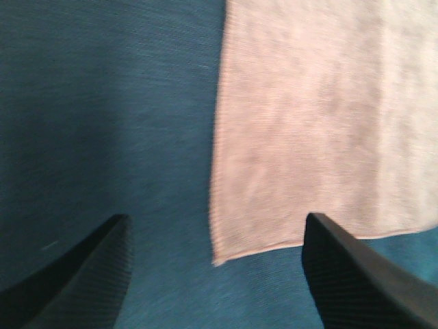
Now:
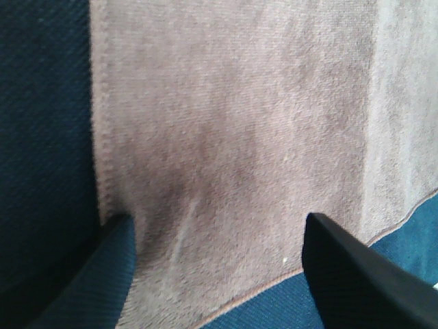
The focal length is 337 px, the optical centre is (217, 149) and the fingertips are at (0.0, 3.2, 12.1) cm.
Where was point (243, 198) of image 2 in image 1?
[292, 177]
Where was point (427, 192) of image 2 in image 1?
out of view
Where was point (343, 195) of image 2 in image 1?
[363, 192]
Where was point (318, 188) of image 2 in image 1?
[344, 184]
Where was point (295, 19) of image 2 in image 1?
[328, 74]
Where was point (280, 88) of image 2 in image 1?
[317, 112]
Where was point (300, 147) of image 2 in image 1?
[331, 152]
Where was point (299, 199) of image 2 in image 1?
[330, 188]
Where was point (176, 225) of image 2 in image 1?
[253, 179]
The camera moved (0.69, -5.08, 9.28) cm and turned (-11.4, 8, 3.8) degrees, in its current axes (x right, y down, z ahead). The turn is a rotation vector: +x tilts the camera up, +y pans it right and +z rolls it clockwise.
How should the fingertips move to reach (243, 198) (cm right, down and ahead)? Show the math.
Same point in image 1: (292, 177)
Lens distortion: small
With the camera's turn undone = (292, 177) rotated by (11.4, -8, -3.8) degrees = (243, 106)
Parallax in y = 106 - 198 = -92 px
Pixels from centre = 106 - 149 = -43 px
Depth = (focal length * move down - pixels from centre * move ahead) / parallax = (337 * (-5.08) - (-43) * 9.28) / (-92) = (-1711.96 - (-399.04)) / (-92) = -1312.92 / (-92) = 14.3 cm
Right of the camera = (x - centre x) * depth / focal length = (243 - 217) * 14.3 / 337 = 1.1 cm
Down from the camera = (y - centre y) * depth / focal length = (198 - 149) * 14.3 / 337 = 2.1 cm
From the fingertips = (right, down, depth) - fingertips = (1.1, 2.1, 14.3) - (0.0, 3.2, 12.1) = (1.1, -1.1, 2.2) cm
Between the fingers? no
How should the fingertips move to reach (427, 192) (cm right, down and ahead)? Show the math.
Same point in image 1: out of view, so can't triangulate
Depth by eye ≈ 25.8 cm
Right of the camera ≈ 15.9 cm
Down from the camera ≈ 3.3 cm
From the fingertips = (right, down, depth) - fingertips = (15.9, 3.3, 25.8) - (0.0, 3.2, 12.1) = (15.9, 0.1, 13.7) cm
Between the fingers? no
